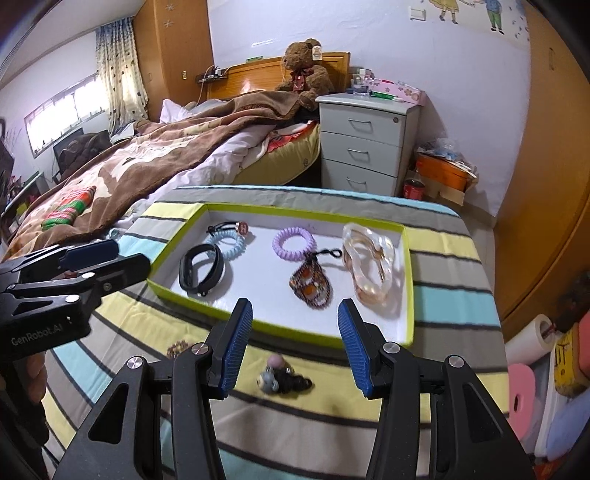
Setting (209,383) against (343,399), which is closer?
(209,383)

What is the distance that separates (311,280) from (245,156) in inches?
27.71

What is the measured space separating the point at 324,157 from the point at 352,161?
14.6 cm

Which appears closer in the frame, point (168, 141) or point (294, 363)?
point (294, 363)

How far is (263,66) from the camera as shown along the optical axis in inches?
50.09

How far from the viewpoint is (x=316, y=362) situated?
0.179 metres

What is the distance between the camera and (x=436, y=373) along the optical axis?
6.3 centimetres

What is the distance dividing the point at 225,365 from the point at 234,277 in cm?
18.5

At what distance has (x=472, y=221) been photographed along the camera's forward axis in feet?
3.431

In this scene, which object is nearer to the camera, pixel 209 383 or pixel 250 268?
pixel 209 383

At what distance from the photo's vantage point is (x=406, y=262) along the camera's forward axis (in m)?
0.215

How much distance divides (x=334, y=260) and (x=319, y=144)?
35.45 inches

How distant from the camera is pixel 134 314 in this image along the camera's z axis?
217mm

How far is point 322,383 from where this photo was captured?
164 millimetres

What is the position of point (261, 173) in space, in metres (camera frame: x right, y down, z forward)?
(-0.124, -0.288, 0.846)

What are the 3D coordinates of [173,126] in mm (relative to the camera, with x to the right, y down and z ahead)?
(-783, -793, 1178)

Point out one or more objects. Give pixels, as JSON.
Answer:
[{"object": "beaded bracelet", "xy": [312, 284]}]

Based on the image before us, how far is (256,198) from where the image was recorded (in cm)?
37.1
